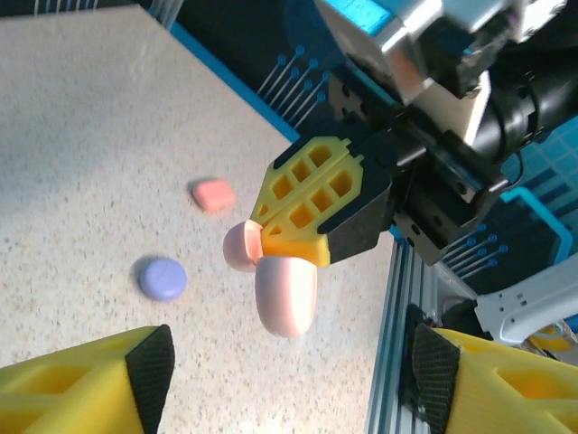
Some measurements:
> closer one? pixel [72, 298] / pixel [234, 337]
Reply in plain English.
Pixel [72, 298] is closer to the camera.
> Let me know the depth of pixel [228, 322]. Reply in plain English.
Maybe 0.415 metres.
> How do pixel [488, 114] and pixel [229, 89] compare, which is closer to the camera? Reply in plain English.
Pretty sure it's pixel [488, 114].
> In the actual world, pixel [229, 89] is how far from pixel [234, 337]? Reply in plain English.
About 0.501 metres, straight-line.
